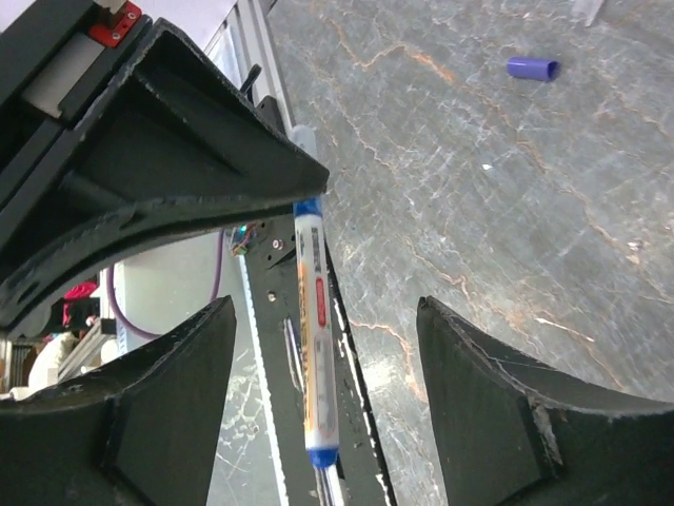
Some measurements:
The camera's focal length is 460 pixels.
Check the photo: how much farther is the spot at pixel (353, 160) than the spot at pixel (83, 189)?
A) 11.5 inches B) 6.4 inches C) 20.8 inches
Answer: A
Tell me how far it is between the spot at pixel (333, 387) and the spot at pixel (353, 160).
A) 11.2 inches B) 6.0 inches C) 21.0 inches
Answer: A
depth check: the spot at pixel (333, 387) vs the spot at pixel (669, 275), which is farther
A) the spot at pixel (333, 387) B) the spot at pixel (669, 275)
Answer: B
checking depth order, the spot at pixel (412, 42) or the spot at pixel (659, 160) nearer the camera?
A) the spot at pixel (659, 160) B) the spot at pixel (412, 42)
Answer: A
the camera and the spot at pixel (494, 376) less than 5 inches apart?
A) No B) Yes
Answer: B
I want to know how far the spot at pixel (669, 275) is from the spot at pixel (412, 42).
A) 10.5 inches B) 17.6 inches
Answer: A
